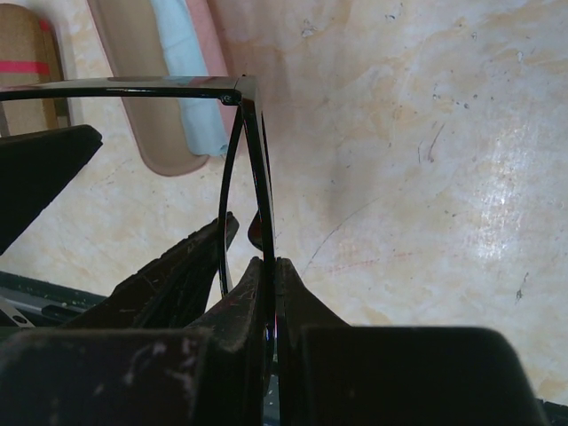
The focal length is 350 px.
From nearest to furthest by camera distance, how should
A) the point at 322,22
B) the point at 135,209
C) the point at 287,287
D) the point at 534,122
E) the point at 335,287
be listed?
the point at 287,287, the point at 534,122, the point at 322,22, the point at 335,287, the point at 135,209

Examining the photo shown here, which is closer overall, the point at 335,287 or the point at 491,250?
the point at 491,250

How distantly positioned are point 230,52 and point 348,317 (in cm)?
24.0

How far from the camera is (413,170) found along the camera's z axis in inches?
9.93

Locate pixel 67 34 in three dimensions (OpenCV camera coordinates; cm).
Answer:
(-20.1, -16.9, 31.9)

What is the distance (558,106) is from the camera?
0.21m

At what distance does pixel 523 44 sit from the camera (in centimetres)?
21.1

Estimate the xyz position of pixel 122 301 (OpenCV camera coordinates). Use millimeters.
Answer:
(-49, 26, 104)

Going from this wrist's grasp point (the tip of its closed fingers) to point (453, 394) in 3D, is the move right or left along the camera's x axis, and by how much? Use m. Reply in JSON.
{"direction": "right", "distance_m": 0.019}

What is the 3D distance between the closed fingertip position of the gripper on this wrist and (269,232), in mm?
34

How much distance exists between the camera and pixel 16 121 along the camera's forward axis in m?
0.32

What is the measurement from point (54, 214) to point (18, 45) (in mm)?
175

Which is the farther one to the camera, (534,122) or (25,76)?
(25,76)

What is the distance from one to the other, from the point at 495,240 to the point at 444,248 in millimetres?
35

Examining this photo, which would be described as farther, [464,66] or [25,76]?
[25,76]

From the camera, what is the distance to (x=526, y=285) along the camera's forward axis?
0.25 meters

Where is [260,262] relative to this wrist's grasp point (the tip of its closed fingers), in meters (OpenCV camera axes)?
(-0.005, -0.002, -0.015)

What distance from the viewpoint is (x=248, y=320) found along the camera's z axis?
81 millimetres

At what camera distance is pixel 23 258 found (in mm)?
431

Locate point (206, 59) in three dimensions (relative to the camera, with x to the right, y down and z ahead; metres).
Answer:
(-0.051, -0.103, 0.227)

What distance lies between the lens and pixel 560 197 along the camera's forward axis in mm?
226

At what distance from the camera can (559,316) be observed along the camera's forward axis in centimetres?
24.6

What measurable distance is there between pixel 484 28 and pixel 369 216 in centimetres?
14.4

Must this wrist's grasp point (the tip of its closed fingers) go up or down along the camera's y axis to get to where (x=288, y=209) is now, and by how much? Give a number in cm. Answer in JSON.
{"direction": "up", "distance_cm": 2.6}

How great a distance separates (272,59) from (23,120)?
240 mm

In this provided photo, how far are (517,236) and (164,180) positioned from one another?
0.963 ft

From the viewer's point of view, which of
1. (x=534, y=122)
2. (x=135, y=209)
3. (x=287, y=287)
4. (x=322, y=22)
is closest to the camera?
(x=287, y=287)
